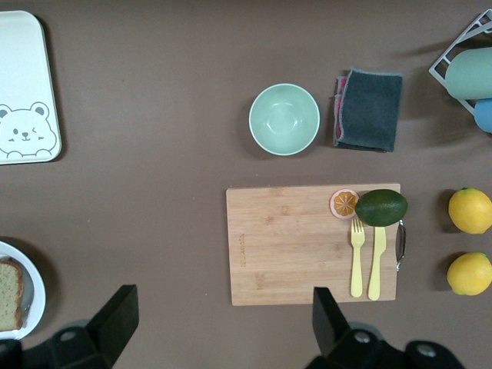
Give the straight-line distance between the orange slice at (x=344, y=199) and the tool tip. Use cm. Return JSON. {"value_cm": 44.0}
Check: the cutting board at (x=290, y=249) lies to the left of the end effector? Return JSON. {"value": false}
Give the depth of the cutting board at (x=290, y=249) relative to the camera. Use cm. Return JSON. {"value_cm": 58.1}
